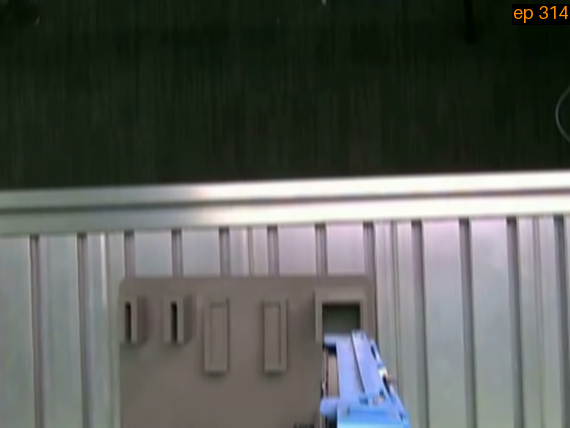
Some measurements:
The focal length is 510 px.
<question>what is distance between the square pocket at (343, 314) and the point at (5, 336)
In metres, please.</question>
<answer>roughly 0.281 meters</answer>
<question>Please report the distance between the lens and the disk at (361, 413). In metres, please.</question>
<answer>roughly 0.129 meters</answer>
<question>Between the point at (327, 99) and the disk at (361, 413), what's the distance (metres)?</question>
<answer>roughly 1.184 meters</answer>
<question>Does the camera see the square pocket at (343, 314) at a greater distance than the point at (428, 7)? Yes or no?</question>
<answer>no</answer>
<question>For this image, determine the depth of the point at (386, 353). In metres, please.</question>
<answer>roughly 0.407 meters</answer>
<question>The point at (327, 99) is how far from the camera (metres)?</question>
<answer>roughly 1.260 meters</answer>
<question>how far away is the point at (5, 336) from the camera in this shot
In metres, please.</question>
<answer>roughly 0.435 meters</answer>
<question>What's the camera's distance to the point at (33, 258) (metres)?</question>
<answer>roughly 0.438 meters</answer>
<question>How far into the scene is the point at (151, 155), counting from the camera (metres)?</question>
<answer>roughly 1.287 meters</answer>
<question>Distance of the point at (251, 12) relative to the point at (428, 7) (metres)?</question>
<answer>roughly 0.445 meters</answer>
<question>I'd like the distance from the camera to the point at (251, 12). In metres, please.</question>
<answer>roughly 1.285 meters</answer>
